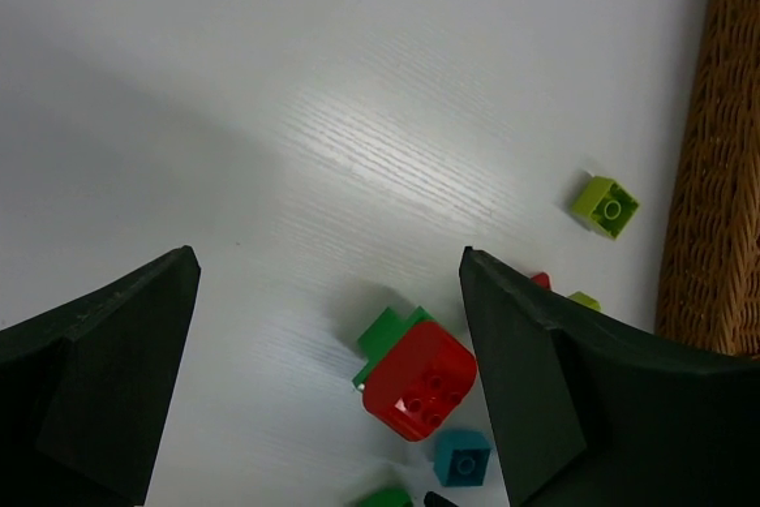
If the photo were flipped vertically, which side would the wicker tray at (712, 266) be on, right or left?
right

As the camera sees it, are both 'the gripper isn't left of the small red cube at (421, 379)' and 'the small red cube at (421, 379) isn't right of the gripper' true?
no

